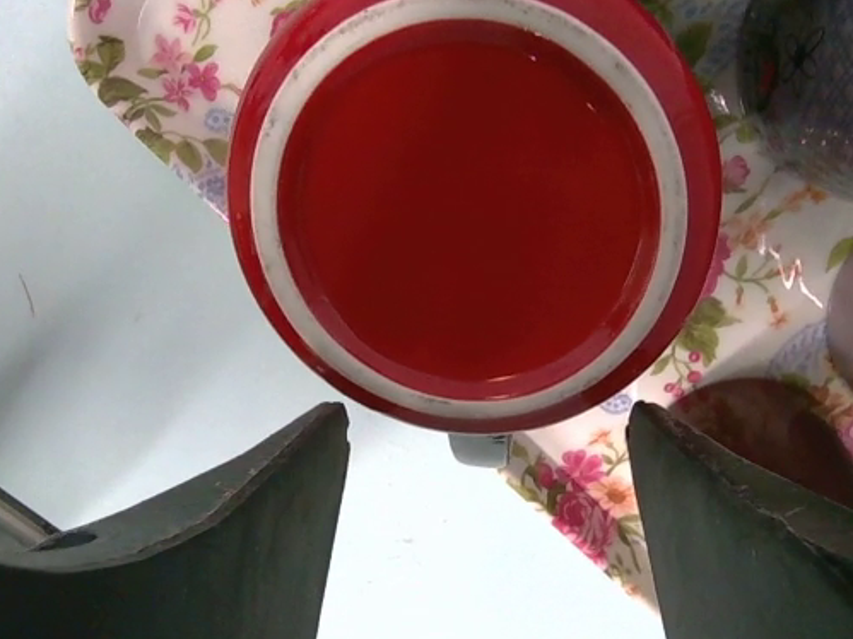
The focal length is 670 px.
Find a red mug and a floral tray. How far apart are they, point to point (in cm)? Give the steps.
Red mug: pixel (474, 154), depth ≈ 10.6 cm
Floral tray: pixel (178, 9), depth ≈ 17.6 cm
Gap in the image plane ≈ 10.0 cm
Depth gap = 17.6 − 10.6 = 7.0 cm
Straight-line distance = √(gap in the image plane² + depth gap²) = √(10.0² + 7.0²) = 12.2 cm
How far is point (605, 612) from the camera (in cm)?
25.4
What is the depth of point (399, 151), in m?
0.106
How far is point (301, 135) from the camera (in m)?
0.103
